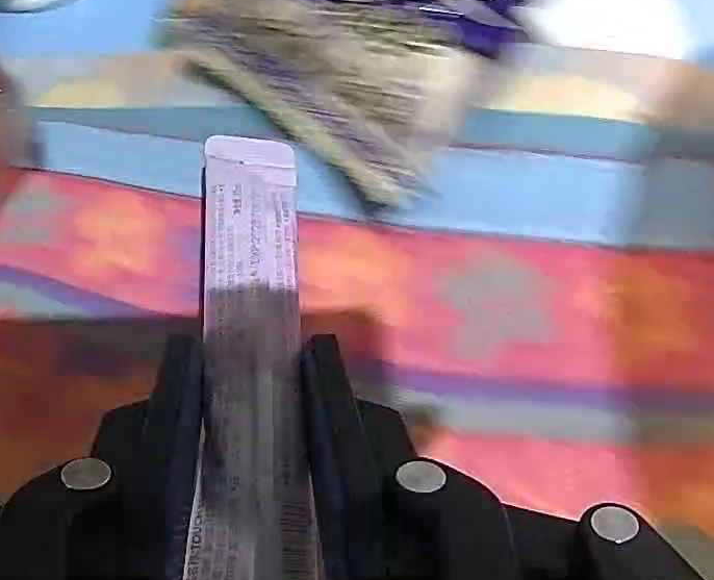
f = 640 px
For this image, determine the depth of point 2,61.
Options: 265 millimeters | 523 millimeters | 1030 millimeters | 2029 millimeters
265 millimeters
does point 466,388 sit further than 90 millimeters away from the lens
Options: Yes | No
Yes
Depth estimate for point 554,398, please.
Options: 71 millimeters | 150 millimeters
150 millimeters
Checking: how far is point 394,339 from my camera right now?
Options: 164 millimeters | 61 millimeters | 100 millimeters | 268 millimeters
164 millimeters
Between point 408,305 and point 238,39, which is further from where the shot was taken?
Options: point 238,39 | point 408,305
point 238,39
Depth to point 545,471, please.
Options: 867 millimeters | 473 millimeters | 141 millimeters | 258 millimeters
141 millimeters
